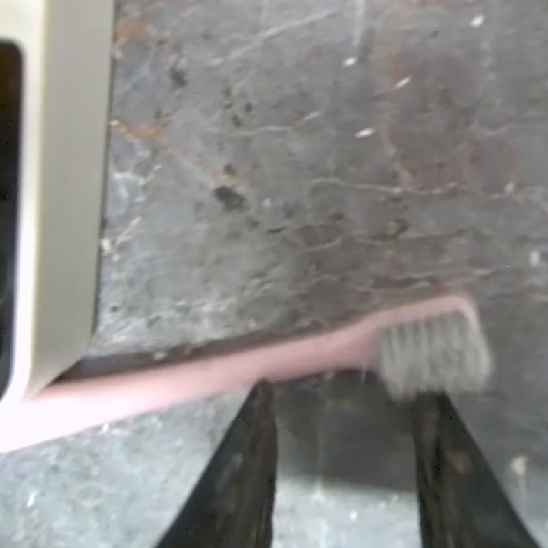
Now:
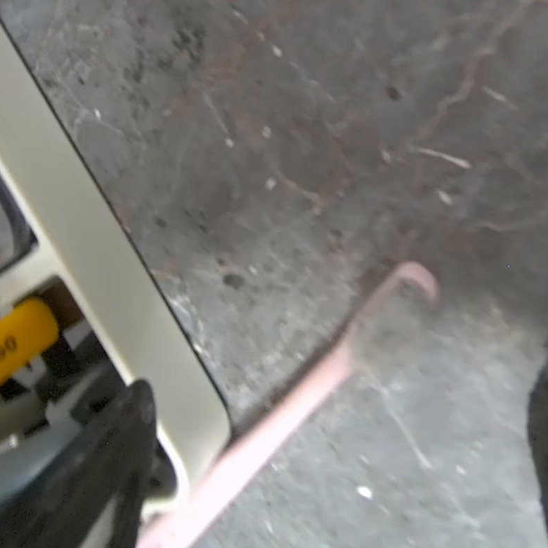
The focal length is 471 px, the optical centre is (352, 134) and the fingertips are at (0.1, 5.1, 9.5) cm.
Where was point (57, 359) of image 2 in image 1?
out of view
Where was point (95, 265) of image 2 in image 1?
[67, 67]
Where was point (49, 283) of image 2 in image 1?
out of view
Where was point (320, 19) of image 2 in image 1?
[542, 29]
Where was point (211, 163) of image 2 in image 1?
[310, 64]
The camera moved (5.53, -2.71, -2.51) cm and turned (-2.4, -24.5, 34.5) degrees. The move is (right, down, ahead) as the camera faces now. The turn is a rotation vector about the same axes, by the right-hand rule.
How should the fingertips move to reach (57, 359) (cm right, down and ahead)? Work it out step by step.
Same point in image 1: out of view, so can't triangulate
Depth ≈ 13.9 cm
Right of the camera ≈ -8.7 cm
Down from the camera ≈ 6.2 cm
Offset = (right, down, depth) - fingertips = (-8.7, 6.2, 13.9) - (0.1, 5.1, 9.5) = (-8.8, 1.1, 4.4) cm
Between the fingers? no
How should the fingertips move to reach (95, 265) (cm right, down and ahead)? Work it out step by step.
Same point in image 1: (67, 67)
Lens distortion: small
Corrected for the turn = (67, 67) rotated by (2.4, 24.5, -34.5) degrees = (292, 153)
Disparity in x = 292 - 95 = 197 px
Pixels from centre = 292 - 352 = -60 px
Depth = (focal length * move right - pixels from centre * move ahead) / disparity = (471 * 5.53 - (-60) * (-2.51)) / 197 = (2604.63 - 150.6) / 197 = 2454.03 / 197 = 12.5 cm
Right of the camera ≈ -6.9 cm
Down from the camera ≈ 3.2 cm
Offset = (right, down, depth) - fingertips = (-6.9, 3.2, 12.5) - (0.1, 5.1, 9.5) = (-7.0, -1.9, 3.0) cm
Between the fingers? no
